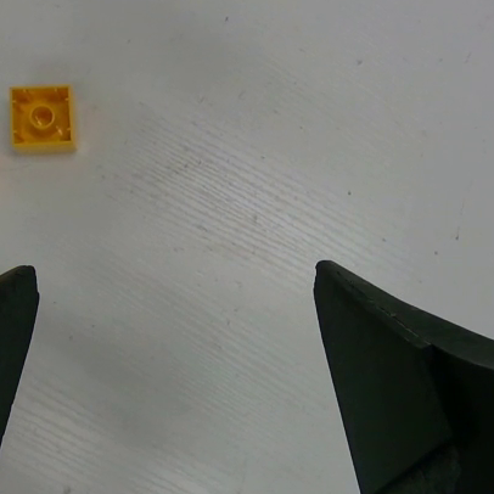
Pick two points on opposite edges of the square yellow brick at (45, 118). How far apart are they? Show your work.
Actual size ≈ 3.4 cm
Endpoints: (12, 120), (75, 118)
Size in the image = √((75 − 12)² + (120 − 118)²) = 63 px
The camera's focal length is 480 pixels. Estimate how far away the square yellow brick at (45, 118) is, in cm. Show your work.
Distance = focal length × actual size / size in the image = 480 × 3.4 / 63 = 25.9 cm
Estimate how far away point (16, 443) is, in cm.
25.3
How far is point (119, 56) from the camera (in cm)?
28.1
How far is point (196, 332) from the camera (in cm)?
27.1
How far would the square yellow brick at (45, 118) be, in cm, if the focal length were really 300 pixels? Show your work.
Distance = focal length × actual size / size in the image = 300 × 3.4 / 63 = 16.2 cm
